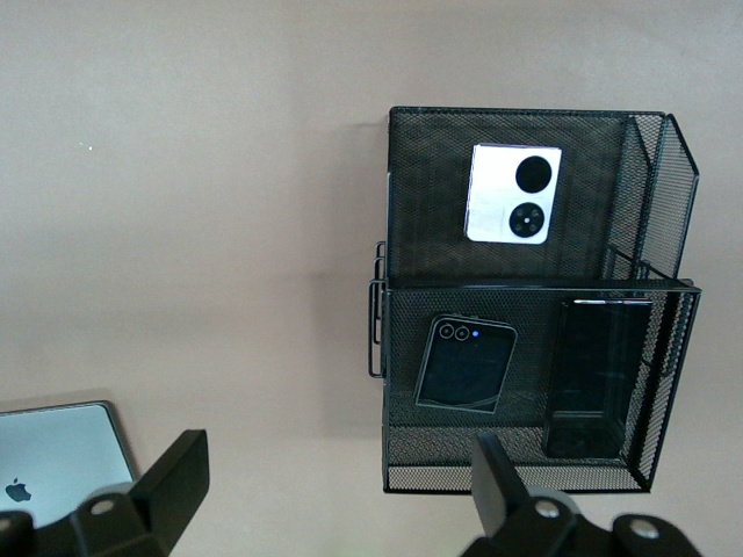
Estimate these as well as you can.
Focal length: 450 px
**Question:** Cropping slivers off the image's upper edge, which object is lost sooner, the small squarish black phone at pixel (466, 364) or the lavender-white phone at pixel (514, 194)?
**Answer:** The lavender-white phone.

**Question:** Suppose the robot spins its wrist half a turn around the camera's viewing axis. Would the long slim black phone at pixel (597, 377) then appear right or left of the small squarish black phone at pixel (466, 364)?
**Answer:** Left.

**Question:** After a horizontal flip of the picture, would the long slim black phone at pixel (597, 377) sit further to the right or left than the small squarish black phone at pixel (466, 364)?
**Answer:** Left.

**Question:** Suppose you stand behind the camera facing the same way. Which shoulder, left or right, is the lavender-white phone at pixel (514, 194) closer to?
**Answer:** Right.

